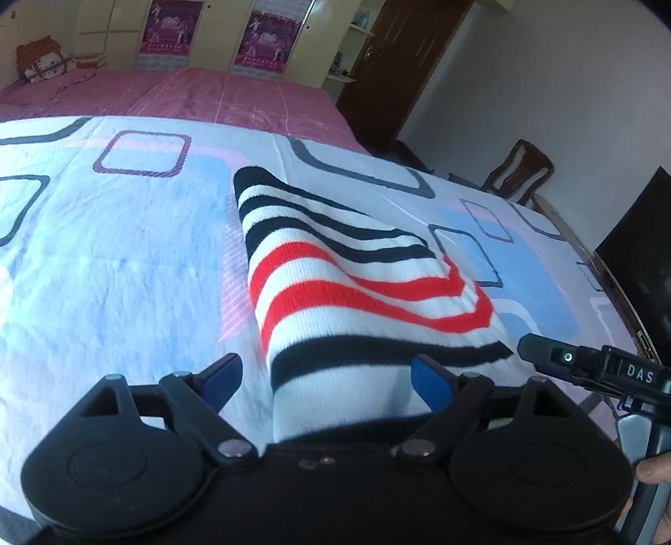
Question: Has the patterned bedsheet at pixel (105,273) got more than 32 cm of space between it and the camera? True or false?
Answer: false

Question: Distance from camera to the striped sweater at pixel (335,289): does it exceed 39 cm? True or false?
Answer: false

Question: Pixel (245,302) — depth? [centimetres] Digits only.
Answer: 23.1

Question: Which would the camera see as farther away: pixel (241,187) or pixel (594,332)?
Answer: pixel (594,332)

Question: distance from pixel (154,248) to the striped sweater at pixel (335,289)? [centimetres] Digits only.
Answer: 16.2

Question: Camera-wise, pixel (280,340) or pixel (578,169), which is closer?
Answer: pixel (280,340)

